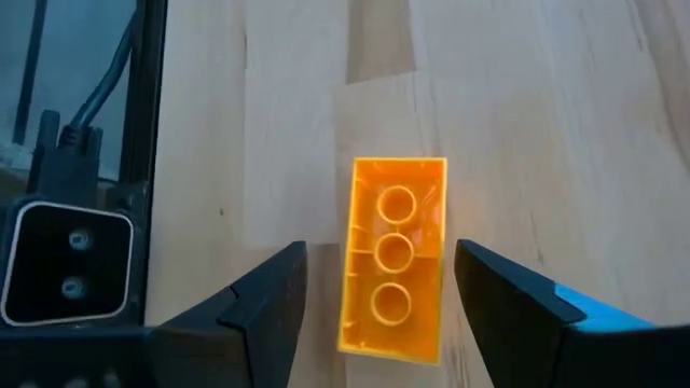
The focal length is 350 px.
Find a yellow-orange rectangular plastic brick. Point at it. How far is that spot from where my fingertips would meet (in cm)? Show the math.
Where the fingertips would meet: at (384, 254), depth ≈ 10.9 cm
Yellow-orange rectangular plastic brick: at (396, 225), depth ≈ 11.5 cm
Forward = object depth − fingertip depth = 11.5 − 10.9 = 0.6 cm
Right of the fingertips ≈ 0.4 cm
Down from the fingertips ≈ -0.8 cm
Distance = √(forward² + right² + down²) = √(0.6² + 0.4² + (-0.8)²) = 1.1 cm
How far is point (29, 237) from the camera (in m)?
0.118
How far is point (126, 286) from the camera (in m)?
0.147
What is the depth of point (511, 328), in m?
0.075
